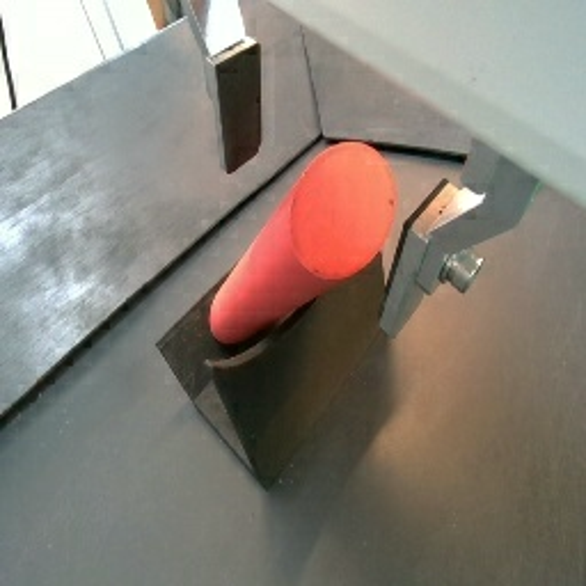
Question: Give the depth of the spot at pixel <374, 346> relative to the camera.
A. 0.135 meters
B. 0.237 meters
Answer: B

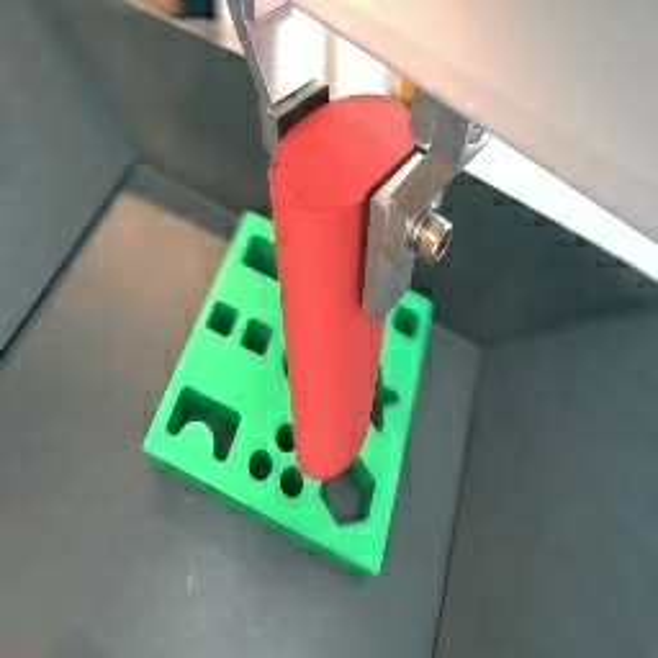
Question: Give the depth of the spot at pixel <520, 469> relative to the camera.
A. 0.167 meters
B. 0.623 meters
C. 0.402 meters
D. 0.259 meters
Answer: C

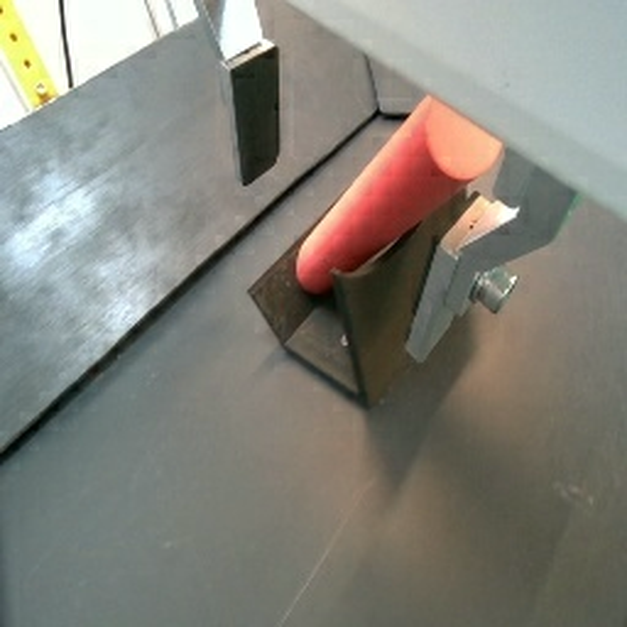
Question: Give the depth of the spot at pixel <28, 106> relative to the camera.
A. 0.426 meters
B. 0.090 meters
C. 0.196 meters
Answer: A

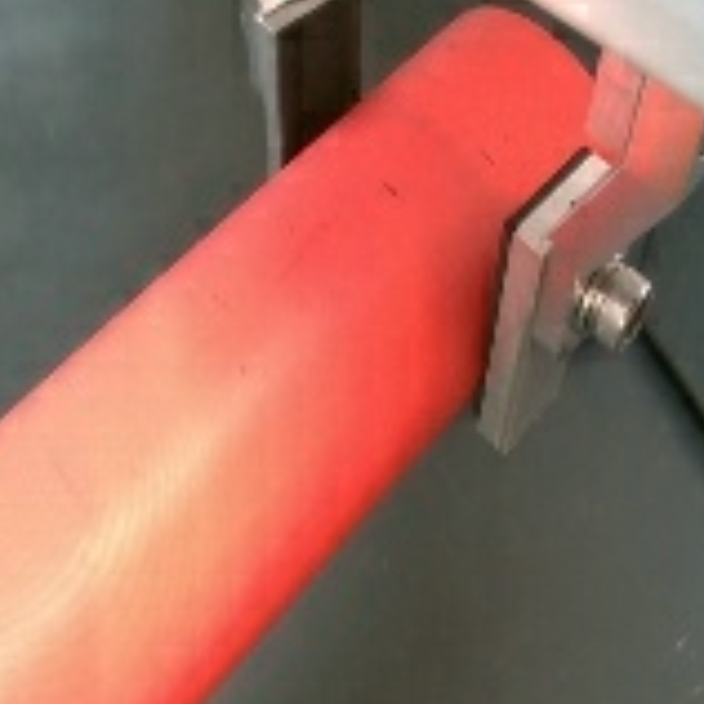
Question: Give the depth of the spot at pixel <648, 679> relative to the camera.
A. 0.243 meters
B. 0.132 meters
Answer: A

